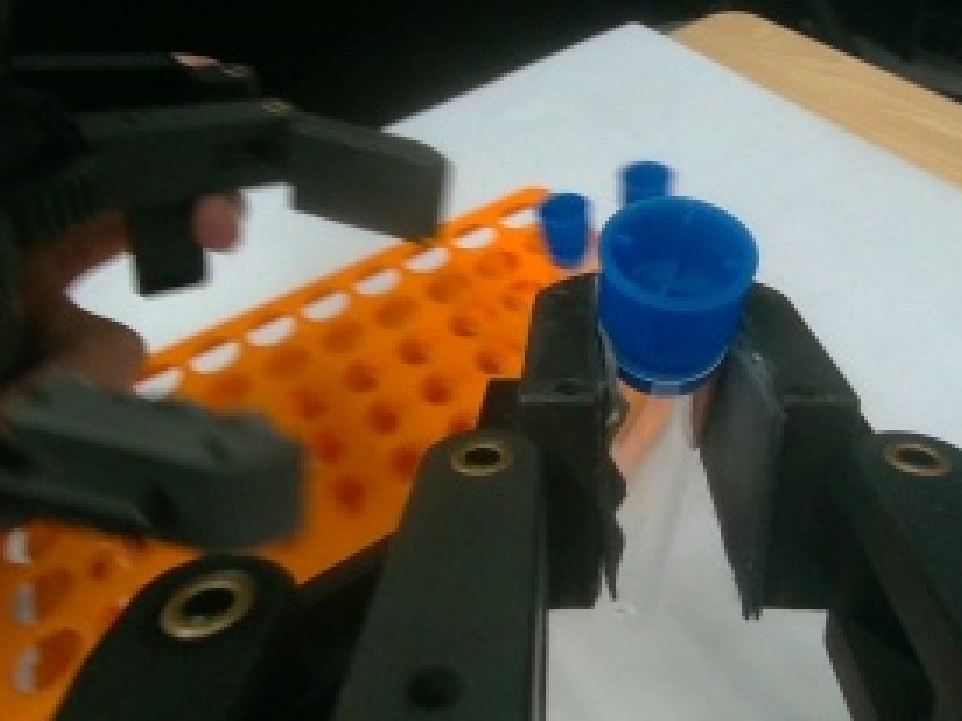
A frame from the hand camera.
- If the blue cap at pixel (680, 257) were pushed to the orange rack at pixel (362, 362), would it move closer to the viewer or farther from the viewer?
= farther
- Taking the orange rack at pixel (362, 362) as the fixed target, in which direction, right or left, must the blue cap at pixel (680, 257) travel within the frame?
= left
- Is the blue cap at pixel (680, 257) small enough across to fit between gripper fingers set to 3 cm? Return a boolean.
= True
